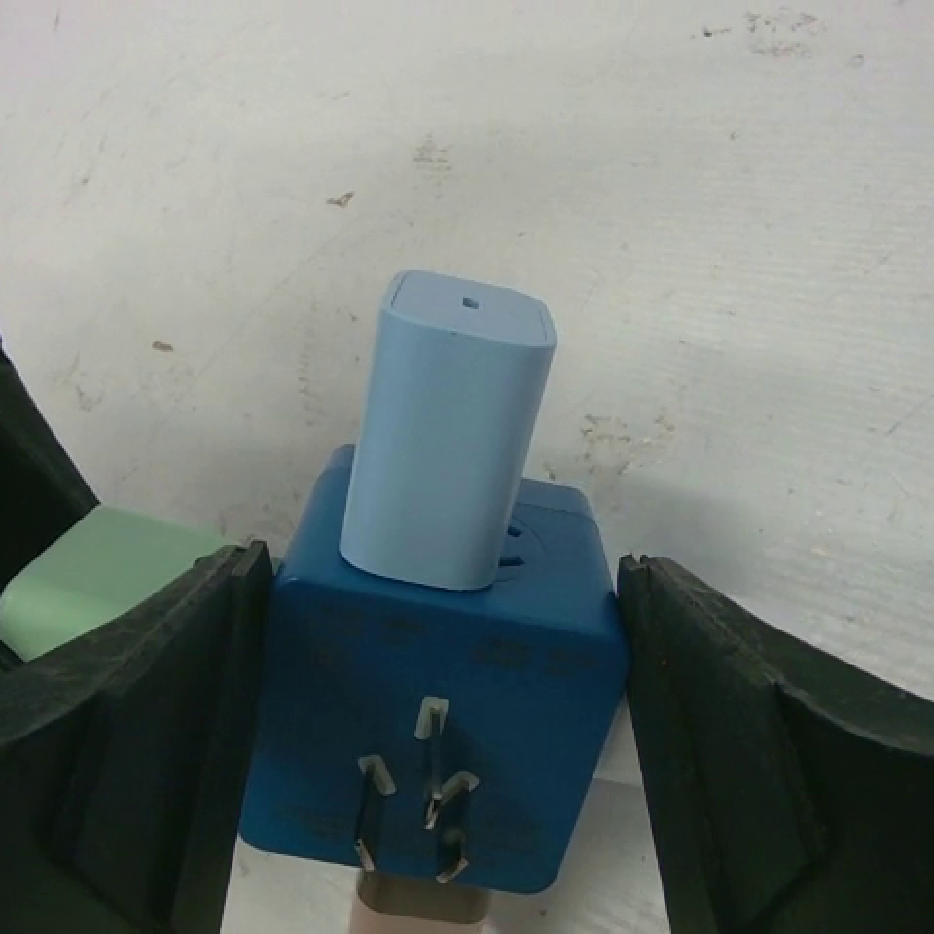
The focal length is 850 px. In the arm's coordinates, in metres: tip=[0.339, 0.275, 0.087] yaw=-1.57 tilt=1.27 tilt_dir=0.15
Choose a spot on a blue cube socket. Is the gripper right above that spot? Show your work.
Blue cube socket: at (442, 691)
Where the gripper would land: (445, 569)
Error right in the image ≈ 0.003 m
Error up in the image ≈ -0.022 m
Image right, in the arm's axes = (cos(yaw), sin(yaw)) = (cos(-1.57), sin(-1.57)) = (0.001, -1.000)
Image up, in the arm's axes = (-sin(yaw), cos(yaw)) = (1.000, 0.001)
Move = error right × image right + error up × image up = 0.003 × (0.001, -1.000) + (-0.022) × (1.000, 0.001) = (-0.022, -0.003) m
New position = tip + move = (0.339, 0.275) + (-0.022, -0.003) = (0.317, 0.272) m
Distance to move = √((-0.022)² + (-0.003)²) = 0.022 m
Lined up (within 0.02 m)? 0.022 ≥ 0.02, so no
